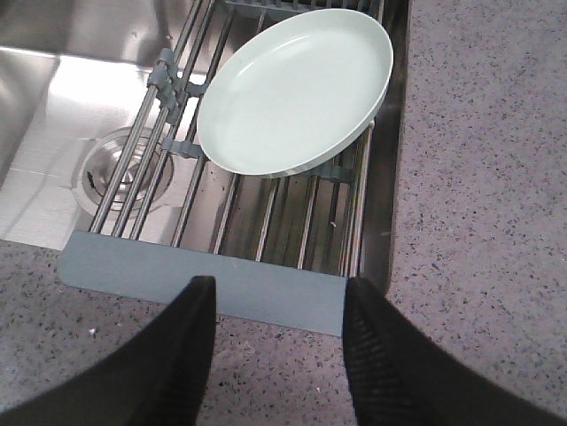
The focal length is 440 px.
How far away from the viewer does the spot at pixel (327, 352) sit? 0.249m
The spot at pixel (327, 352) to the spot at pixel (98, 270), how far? 0.145m
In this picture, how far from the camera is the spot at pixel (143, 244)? 0.270m
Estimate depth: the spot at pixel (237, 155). 0.362m
